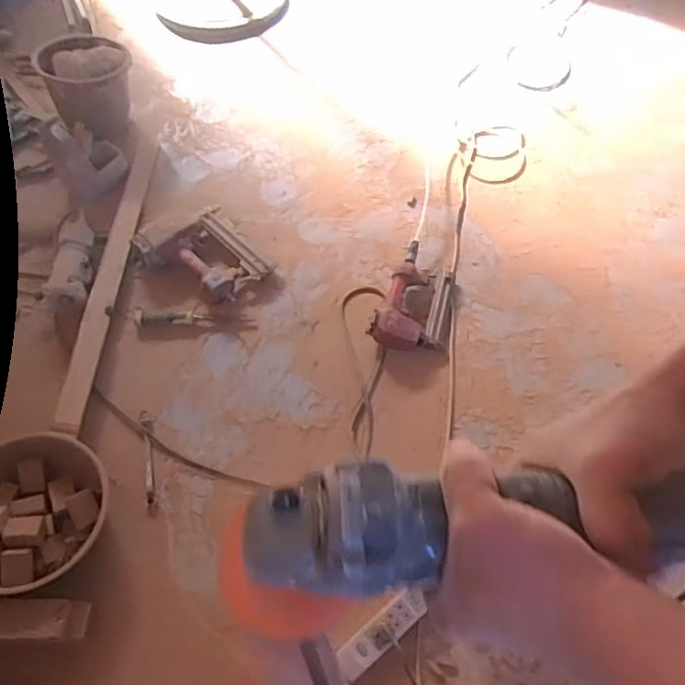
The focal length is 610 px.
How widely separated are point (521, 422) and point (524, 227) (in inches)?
21.62

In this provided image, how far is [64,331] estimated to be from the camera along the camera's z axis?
1.386m

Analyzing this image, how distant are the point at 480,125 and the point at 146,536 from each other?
136.4 centimetres

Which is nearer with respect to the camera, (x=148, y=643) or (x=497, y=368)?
(x=148, y=643)

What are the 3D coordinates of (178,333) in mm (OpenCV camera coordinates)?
(-353, -19, 1323)

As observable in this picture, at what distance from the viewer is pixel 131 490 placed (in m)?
1.128

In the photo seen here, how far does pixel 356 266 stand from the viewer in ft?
4.805

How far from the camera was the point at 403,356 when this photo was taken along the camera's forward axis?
1.333 m

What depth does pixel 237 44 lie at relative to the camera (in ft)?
6.166

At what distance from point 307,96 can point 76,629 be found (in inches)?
63.32

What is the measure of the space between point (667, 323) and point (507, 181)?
54.2 cm

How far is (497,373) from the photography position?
1.340 m

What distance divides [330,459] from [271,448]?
118mm

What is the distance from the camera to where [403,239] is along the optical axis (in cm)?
151.3

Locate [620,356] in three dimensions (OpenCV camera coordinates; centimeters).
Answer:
(63.2, 3.2, 140.0)

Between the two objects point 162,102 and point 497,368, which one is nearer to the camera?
point 497,368

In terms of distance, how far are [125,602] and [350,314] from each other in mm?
719

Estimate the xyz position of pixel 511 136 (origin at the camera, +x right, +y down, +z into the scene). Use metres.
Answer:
(0.475, -0.578, 1.724)

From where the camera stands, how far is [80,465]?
44.32 inches

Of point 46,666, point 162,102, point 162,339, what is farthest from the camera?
point 162,102

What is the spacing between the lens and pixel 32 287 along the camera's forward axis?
137.5cm

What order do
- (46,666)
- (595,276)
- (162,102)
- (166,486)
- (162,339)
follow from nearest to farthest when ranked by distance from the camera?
(46,666), (166,486), (162,339), (595,276), (162,102)

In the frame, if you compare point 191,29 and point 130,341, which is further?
point 191,29
